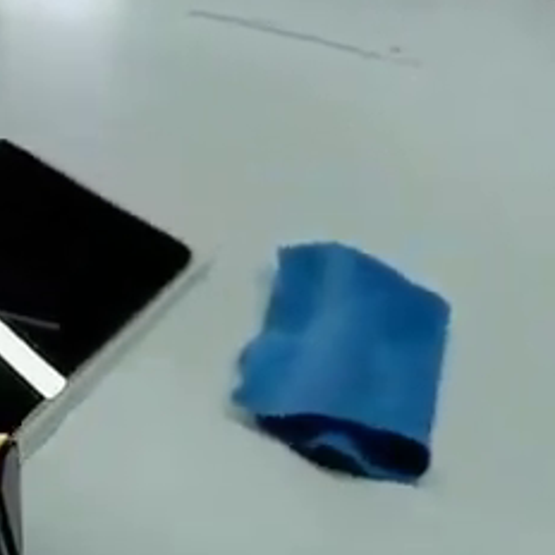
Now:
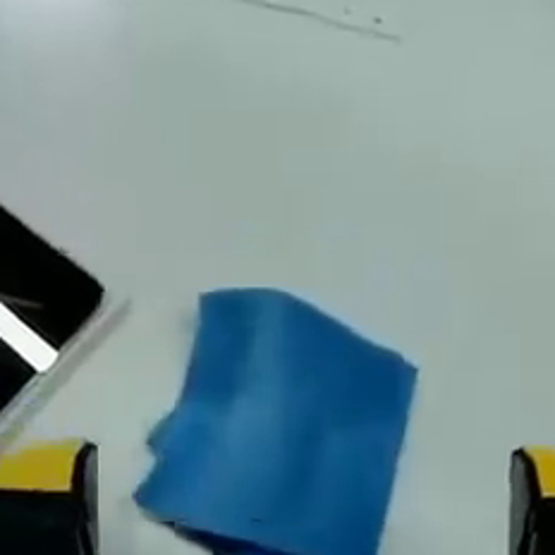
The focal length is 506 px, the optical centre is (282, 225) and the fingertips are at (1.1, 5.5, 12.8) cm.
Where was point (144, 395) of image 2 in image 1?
[228, 332]
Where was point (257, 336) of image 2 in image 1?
[326, 279]
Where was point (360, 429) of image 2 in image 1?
[410, 347]
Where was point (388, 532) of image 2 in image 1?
[438, 421]
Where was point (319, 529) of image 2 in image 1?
[385, 411]
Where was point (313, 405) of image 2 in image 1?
[374, 329]
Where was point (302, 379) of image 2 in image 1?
[365, 311]
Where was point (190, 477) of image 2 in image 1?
[275, 382]
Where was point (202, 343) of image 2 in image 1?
[280, 285]
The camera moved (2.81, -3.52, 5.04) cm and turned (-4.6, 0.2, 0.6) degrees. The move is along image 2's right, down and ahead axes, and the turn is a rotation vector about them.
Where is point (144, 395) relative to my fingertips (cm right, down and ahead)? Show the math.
In image 1: (228, 332)
Lens distortion: too large to triangulate
Estimated depth ≈ 18.9 cm
Right of the camera ≈ -5.5 cm
Down from the camera ≈ 6.8 cm
From the fingertips = (right, down, depth) - fingertips = (-5.5, 6.8, 18.9) - (1.1, 5.5, 12.8) = (-6.6, 1.3, 6.1) cm
Between the fingers? no
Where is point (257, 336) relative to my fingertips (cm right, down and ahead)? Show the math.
In image 1: (326, 279)
Lens distortion: small
Without the rotation = (326, 279) rotated by (4.6, -0.2, -0.6) degrees = (324, 238)
Parallax in y = 238 - 336 = -98 px
Pixels from centre = 238 - 225 = 13 px
Depth = (focal length * move down - pixels from centre * move ahead) / parallax = (506 * (-3.52) - 13 * 5.04) / (-98) = (-1781.12 - 65.52) / (-98) = -1846.64 / (-98) = 18.8 cm
Right of the camera = (x - centre x) * depth / focal length = (257 - 282) * 18.8 / 506 = -0.9 cm
Down from the camera = (y - centre y) * depth / focal length = (336 - 225) * 18.8 / 506 = 4.1 cm
From the fingertips = (right, down, depth) - fingertips = (-0.9, 4.1, 18.8) - (1.1, 5.5, 12.8) = (-2.0, -1.4, 6.0) cm
Between the fingers? no
